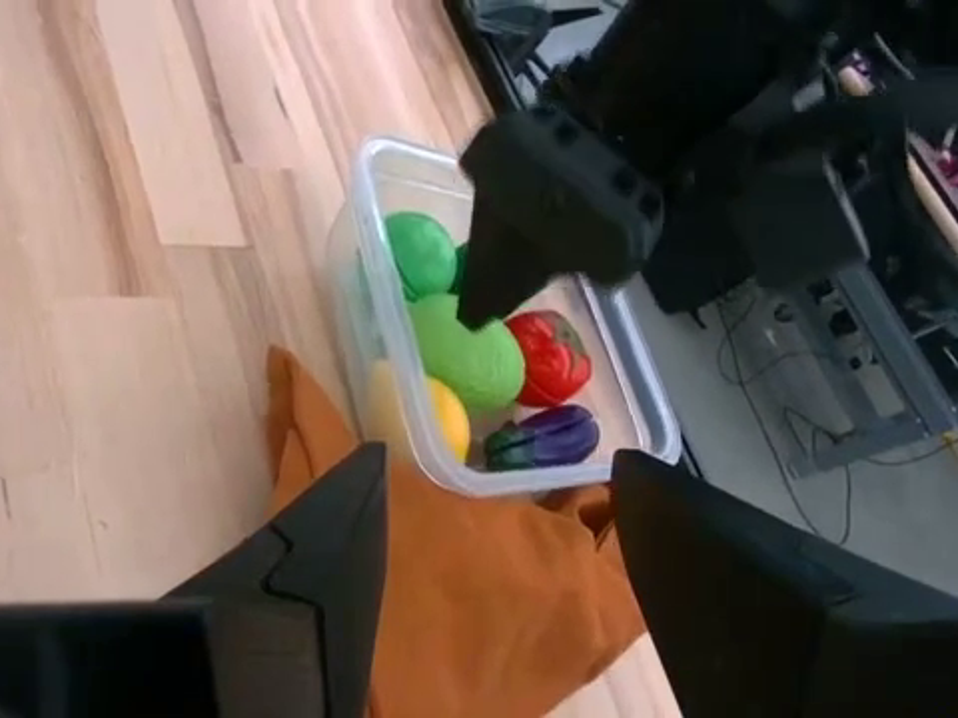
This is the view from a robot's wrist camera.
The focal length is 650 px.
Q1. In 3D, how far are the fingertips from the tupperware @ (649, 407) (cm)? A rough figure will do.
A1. 26

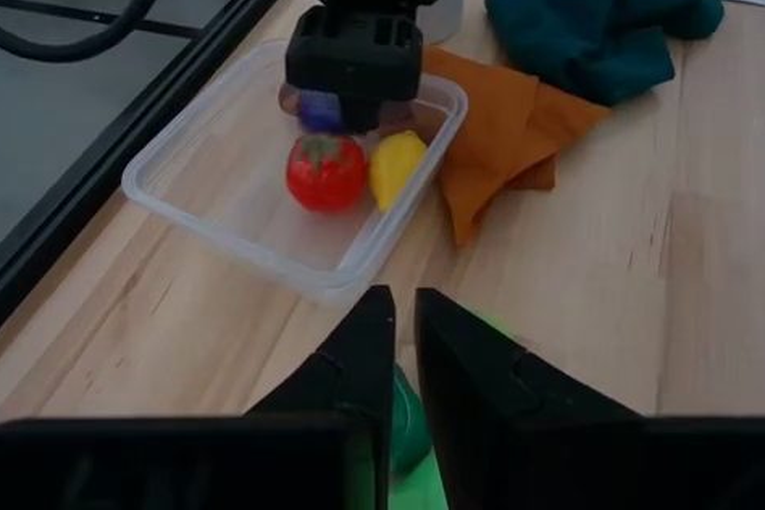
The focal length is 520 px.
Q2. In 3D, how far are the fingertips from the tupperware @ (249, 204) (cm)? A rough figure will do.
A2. 29

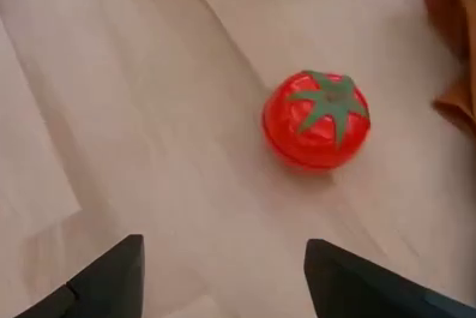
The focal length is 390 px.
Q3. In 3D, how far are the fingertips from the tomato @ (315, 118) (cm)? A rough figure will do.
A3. 11

